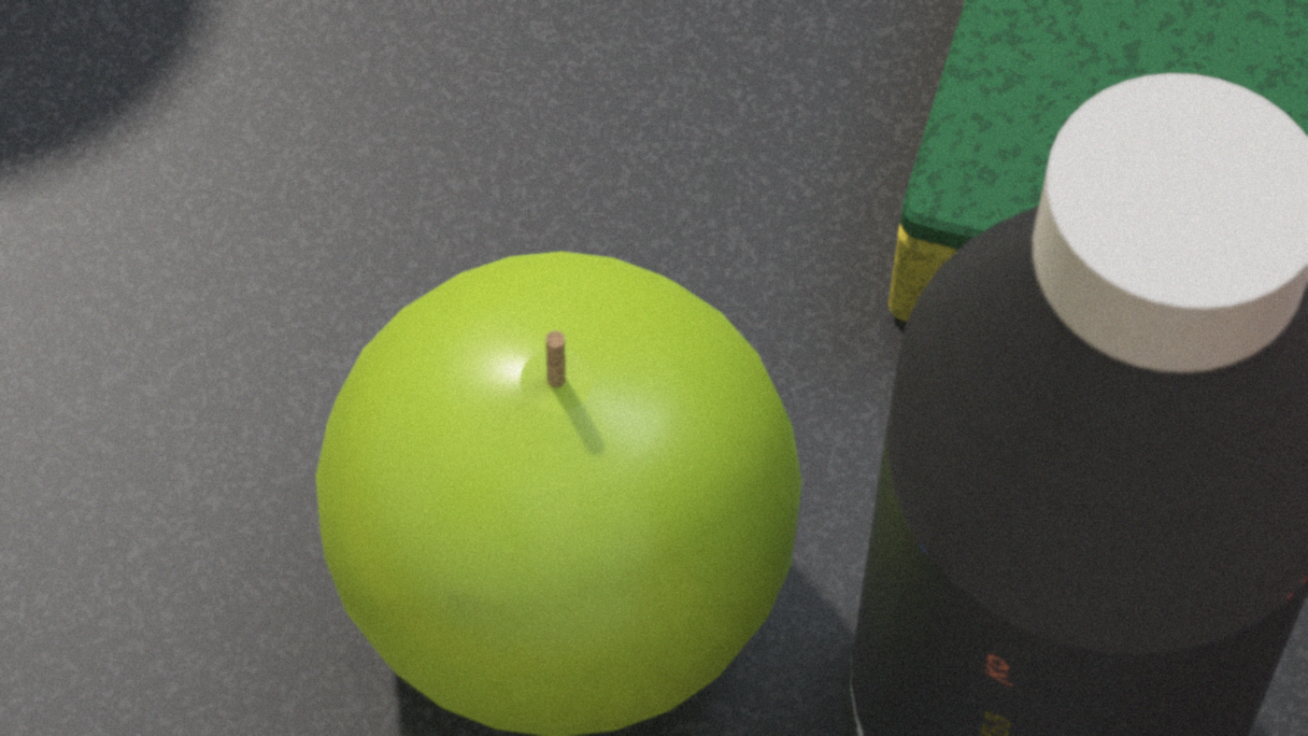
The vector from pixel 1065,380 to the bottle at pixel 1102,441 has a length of 0.3 inches.
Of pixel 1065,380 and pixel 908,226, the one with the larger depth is pixel 908,226.
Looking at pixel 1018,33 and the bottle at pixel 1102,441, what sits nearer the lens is the bottle at pixel 1102,441.
